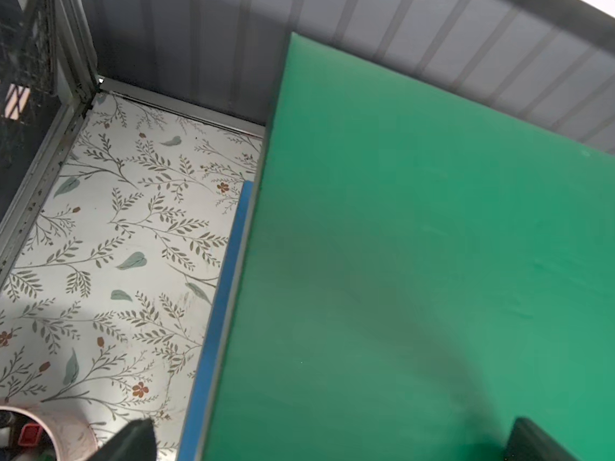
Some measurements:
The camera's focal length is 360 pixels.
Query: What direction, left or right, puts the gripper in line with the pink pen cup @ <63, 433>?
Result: left
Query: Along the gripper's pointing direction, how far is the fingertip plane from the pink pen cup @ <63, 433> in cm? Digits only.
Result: 12.3
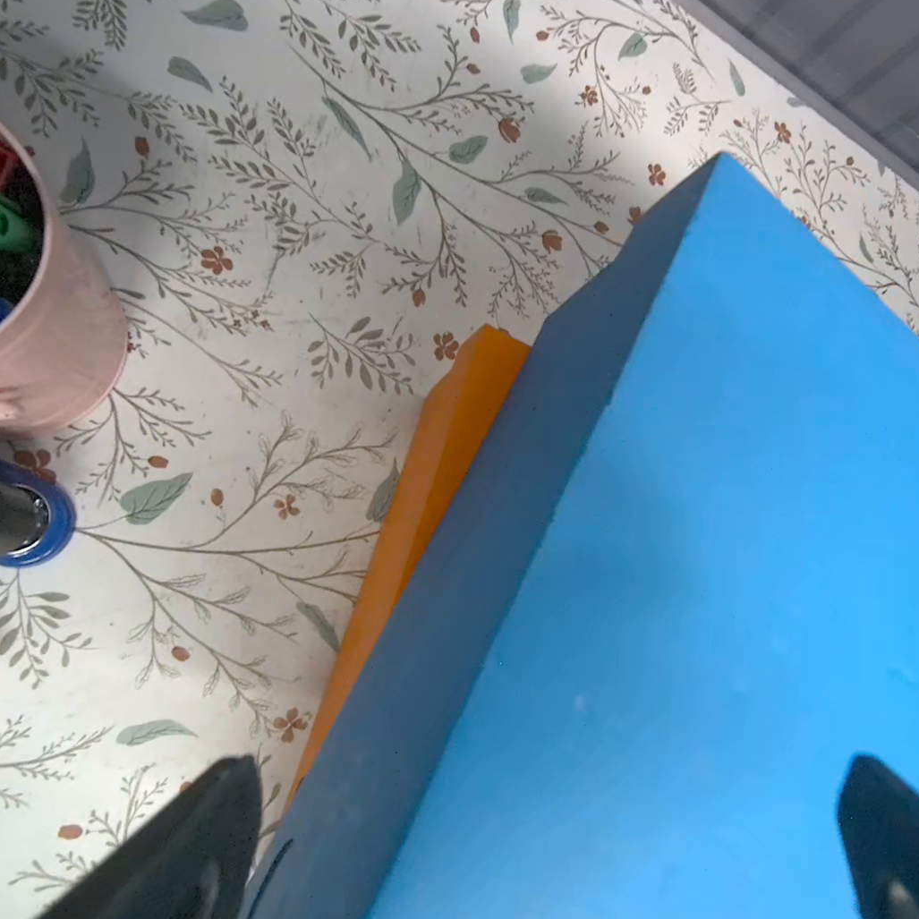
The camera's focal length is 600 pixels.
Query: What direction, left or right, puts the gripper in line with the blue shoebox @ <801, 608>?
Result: right
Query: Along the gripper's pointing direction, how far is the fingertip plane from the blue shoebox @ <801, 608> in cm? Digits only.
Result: 5.9
